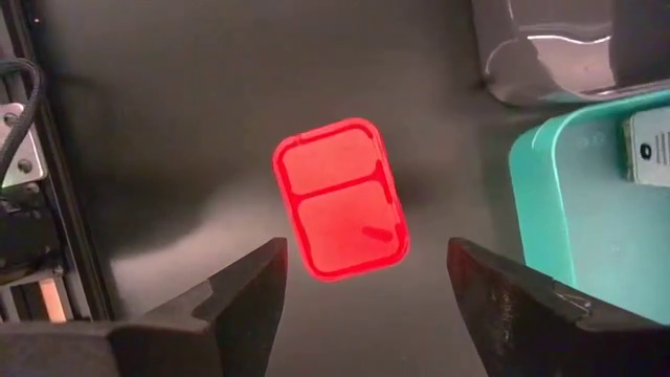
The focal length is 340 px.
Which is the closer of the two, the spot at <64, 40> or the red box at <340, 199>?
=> the red box at <340, 199>
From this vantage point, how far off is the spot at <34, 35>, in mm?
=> roughly 231 mm
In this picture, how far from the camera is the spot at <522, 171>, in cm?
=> roughly 18.8 cm
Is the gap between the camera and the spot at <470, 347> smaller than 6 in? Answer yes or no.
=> no
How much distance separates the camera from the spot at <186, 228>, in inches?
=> roughly 9.5 in
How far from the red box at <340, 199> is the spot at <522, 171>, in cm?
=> roughly 11.2 cm
